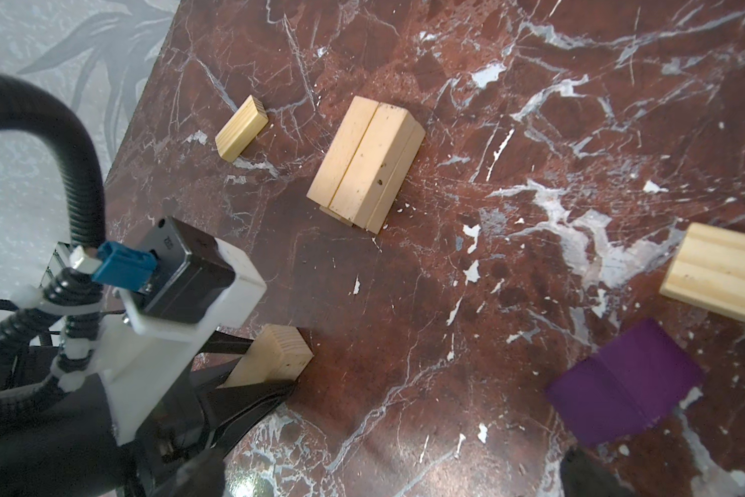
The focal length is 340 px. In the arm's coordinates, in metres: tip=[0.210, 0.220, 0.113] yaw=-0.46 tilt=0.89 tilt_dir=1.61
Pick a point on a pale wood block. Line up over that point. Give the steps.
Pale wood block: pixel (279, 353)
Going straight down, the gripper lands at: (486, 422)
Error right in the image ≈ -0.129 m
Error up in the image ≈ 0.037 m
Image right, in the arm's axes = (cos(yaw), sin(yaw)) = (cos(-0.46), sin(-0.46)) = (0.896, -0.444)
Image up, in the arm's axes = (-sin(yaw), cos(yaw)) = (0.444, 0.896)
Move = error right · image right + error up · image up = -0.129 · (0.896, -0.444) + 0.037 · (0.444, 0.896) = (-0.099, 0.090) m
Target = tip + move = (0.210, 0.220) + (-0.099, 0.090) = (0.111, 0.310) m
Distance to move = √((-0.099)² + 0.090²) = 0.134 m
Already lined up (within 0.02 m)? 0.134 ≥ 0.02, so no
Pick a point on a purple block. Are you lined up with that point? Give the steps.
Purple block: pixel (620, 389)
Going straight down, the gripper lands at: (486, 422)
Error right in the image ≈ 0.061 m
Error up in the image ≈ 0.017 m
Image right, in the arm's axes = (cos(yaw), sin(yaw)) = (cos(-0.46), sin(-0.46)) = (0.896, -0.444)
Image up, in the arm's axes = (-sin(yaw), cos(yaw)) = (0.444, 0.896)
Move = error right · image right + error up · image up = 0.061 · (0.896, -0.444) + 0.017 · (0.444, 0.896) = (0.062, -0.012) m
Target = tip + move = (0.210, 0.220) + (0.062, -0.012) = (0.272, 0.208) m
Distance to move = √(0.062² + (-0.012)²) = 0.063 m
Lined up (within 0.02 m)? 0.063 ≥ 0.02, so no
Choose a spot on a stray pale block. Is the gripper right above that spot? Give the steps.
Stray pale block: pixel (249, 119)
Going straight down, the gripper lands at: (486, 422)
Error right in the image ≈ -0.203 m
Error up in the image ≈ 0.249 m
Image right, in the arm's axes = (cos(yaw), sin(yaw)) = (cos(-0.46), sin(-0.46)) = (0.896, -0.444)
Image up, in the arm's axes = (-sin(yaw), cos(yaw)) = (0.444, 0.896)
Move = error right · image right + error up · image up = -0.203 · (0.896, -0.444) + 0.249 · (0.444, 0.896) = (-0.071, 0.313) m
Target = tip + move = (0.210, 0.220) + (-0.071, 0.313) = (0.139, 0.533) m
Distance to move = √((-0.071)² + 0.313²) = 0.321 m
Lined up (within 0.02 m)? 0.321 ≥ 0.02, so no
